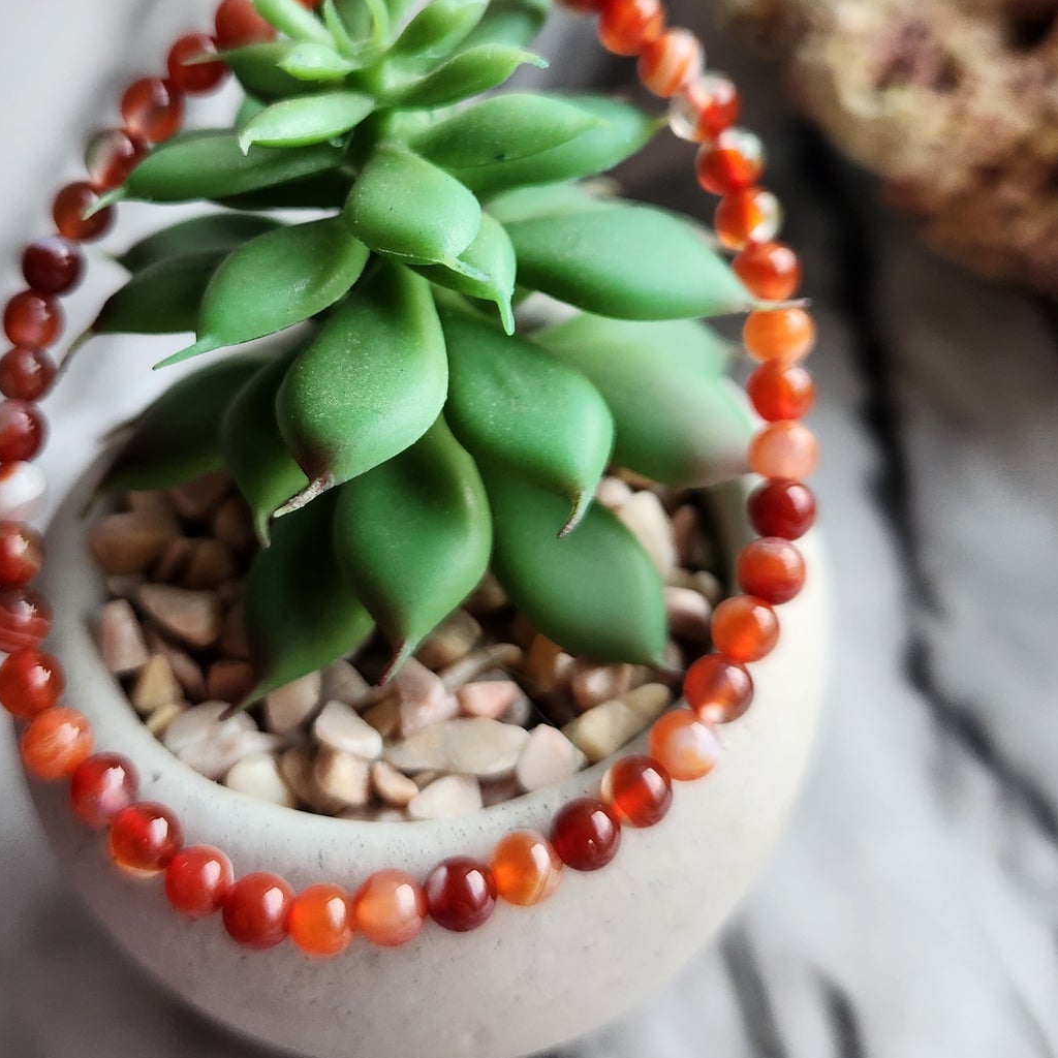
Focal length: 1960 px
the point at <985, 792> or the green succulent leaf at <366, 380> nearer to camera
The green succulent leaf at <366, 380>
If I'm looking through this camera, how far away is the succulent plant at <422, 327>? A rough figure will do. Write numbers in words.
Thirteen centimetres
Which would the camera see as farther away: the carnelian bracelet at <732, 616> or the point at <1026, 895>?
The point at <1026, 895>
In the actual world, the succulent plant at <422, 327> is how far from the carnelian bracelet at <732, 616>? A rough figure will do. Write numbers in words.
Three centimetres
